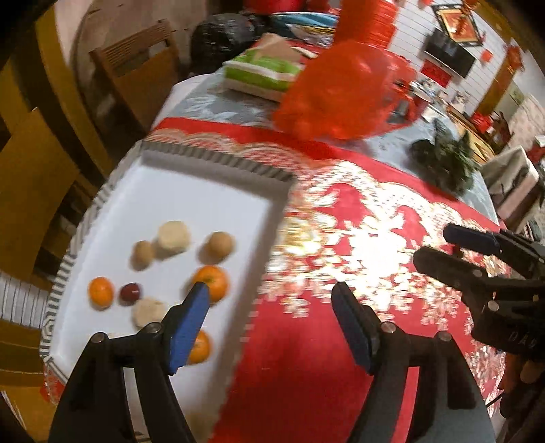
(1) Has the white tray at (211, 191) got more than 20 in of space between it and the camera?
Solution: No
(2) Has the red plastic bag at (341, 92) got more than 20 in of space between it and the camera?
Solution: No
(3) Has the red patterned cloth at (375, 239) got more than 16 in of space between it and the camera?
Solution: No
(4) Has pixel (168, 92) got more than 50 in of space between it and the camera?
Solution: No
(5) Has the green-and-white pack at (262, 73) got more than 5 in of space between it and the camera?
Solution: Yes
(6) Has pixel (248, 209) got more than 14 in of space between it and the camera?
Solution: No
